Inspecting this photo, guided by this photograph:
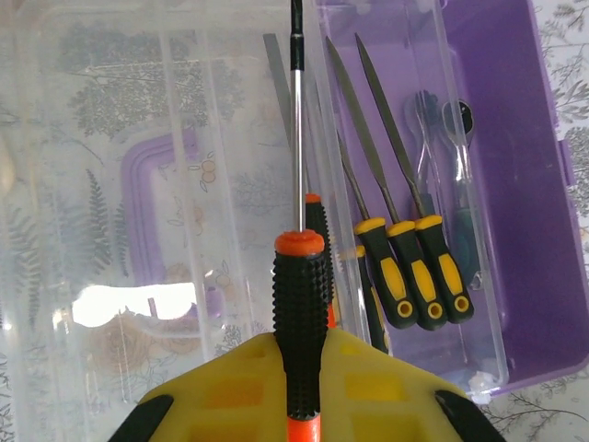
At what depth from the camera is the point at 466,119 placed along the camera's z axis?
285mm

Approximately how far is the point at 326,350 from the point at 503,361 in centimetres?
15.3

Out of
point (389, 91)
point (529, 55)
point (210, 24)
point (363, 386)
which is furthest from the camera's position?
point (389, 91)

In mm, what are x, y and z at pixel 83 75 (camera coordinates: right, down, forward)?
(-150, -103, 248)

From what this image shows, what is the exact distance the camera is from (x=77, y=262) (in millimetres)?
239

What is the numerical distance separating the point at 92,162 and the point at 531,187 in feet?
1.005

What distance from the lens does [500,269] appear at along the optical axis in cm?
28.8

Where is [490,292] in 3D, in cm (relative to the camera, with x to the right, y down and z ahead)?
(15.5, 5.6, 28.4)

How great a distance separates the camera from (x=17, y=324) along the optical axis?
229mm

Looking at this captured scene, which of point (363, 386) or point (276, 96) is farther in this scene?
point (276, 96)

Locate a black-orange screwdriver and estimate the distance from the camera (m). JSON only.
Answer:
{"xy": [299, 295], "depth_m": 0.085}

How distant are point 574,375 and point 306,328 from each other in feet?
1.128

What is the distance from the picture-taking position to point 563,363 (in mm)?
226

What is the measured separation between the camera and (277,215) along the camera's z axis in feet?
0.877

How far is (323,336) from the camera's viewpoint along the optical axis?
87 mm

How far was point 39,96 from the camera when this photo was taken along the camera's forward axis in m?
0.242

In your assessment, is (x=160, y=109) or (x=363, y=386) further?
(x=160, y=109)

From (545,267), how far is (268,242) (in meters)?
0.194
